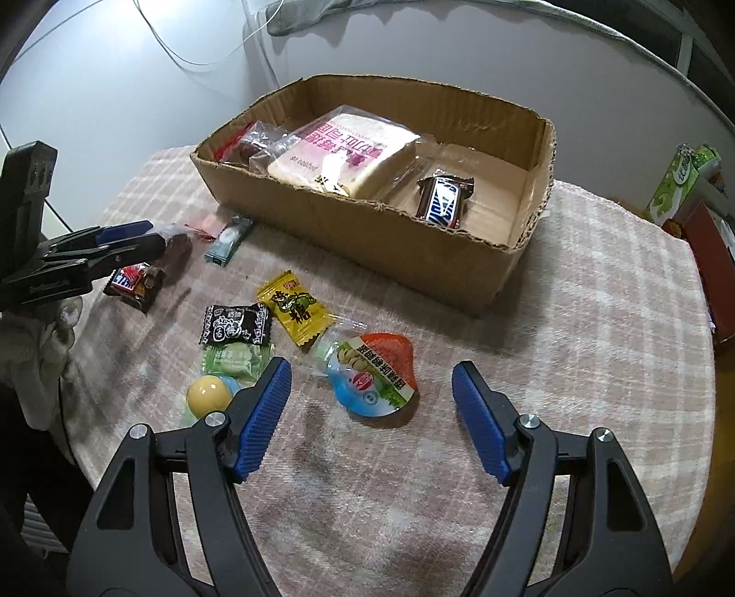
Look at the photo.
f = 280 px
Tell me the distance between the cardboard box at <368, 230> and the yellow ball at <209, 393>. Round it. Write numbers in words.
Twelve centimetres.
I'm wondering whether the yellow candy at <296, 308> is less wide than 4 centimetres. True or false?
True.
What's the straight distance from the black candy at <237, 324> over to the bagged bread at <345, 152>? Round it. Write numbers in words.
Fourteen centimetres.
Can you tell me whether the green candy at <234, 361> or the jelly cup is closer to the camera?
The jelly cup.
